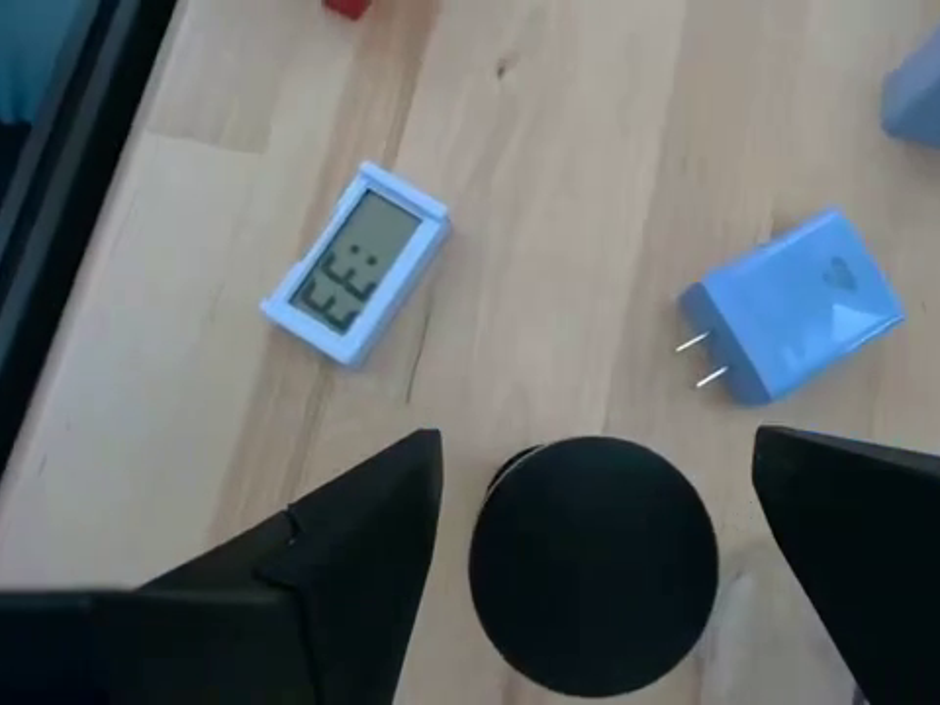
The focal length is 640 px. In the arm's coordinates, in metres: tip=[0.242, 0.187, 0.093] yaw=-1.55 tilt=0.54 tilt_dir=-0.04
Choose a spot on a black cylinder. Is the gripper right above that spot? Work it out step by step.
Black cylinder: pixel (590, 568)
Going straight down, the gripper lands at: (604, 457)
Gap right in the picture ≈ -0.003 m
Gap up in the picture ≈ -0.019 m
Picture right, in the arm's axes = (cos(yaw), sin(yaw)) = (cos(-1.55), sin(-1.55)) = (0.021, -1.000)
Picture up, in the arm's axes = (-sin(yaw), cos(yaw)) = (1.000, 0.021)
Move = gap right × picture right + gap up × picture up = -0.003 × (0.021, -1.000) + (-0.019) × (1.000, 0.021) = (-0.019, 0.003) m
Goal = tip + move = (0.242, 0.187) + (-0.019, 0.003) = (0.223, 0.190) m
Distance to move = √((-0.019)² + 0.003²) = 0.019 m
Lined up (within 0.02 m)? 0.019 < 0.02, so yes
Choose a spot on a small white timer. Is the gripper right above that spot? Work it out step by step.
Small white timer: pixel (357, 263)
Going straight down, the gripper lands at: (604, 457)
Gap right in the picture ≈ -0.071 m
Gap up in the picture ≈ 0.064 m
Picture right, in the arm's axes = (cos(yaw), sin(yaw)) = (cos(-1.55), sin(-1.55)) = (0.021, -1.000)
Picture up, in the arm's axes = (-sin(yaw), cos(yaw)) = (1.000, 0.021)
Move = gap right × picture right + gap up × picture up = -0.071 × (0.021, -1.000) + 0.064 × (1.000, 0.021) = (0.063, 0.072) m
Goal = tip + move = (0.242, 0.187) + (0.063, 0.072) = (0.305, 0.259) m
Distance to move = √(0.063² + 0.072²) = 0.096 m
Lined up (within 0.02 m)? 0.096 ≥ 0.02, so no
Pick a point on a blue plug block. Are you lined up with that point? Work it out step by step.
Blue plug block: pixel (788, 304)
Going straight down, the gripper lands at: (604, 457)
Gap right in the picture ≈ 0.069 m
Gap up in the picture ≈ 0.049 m
Picture right, in the arm's axes = (cos(yaw), sin(yaw)) = (cos(-1.55), sin(-1.55)) = (0.021, -1.000)
Picture up, in the arm's axes = (-sin(yaw), cos(yaw)) = (1.000, 0.021)
Move = gap right × picture right + gap up × picture up = 0.069 × (0.021, -1.000) + 0.049 × (1.000, 0.021) = (0.050, -0.068) m
Goal = tip + move = (0.242, 0.187) + (0.050, -0.068) = (0.292, 0.119) m
Distance to move = √(0.050² + (-0.068)²) = 0.084 m
Lined up (within 0.02 m)? 0.084 ≥ 0.02, so no
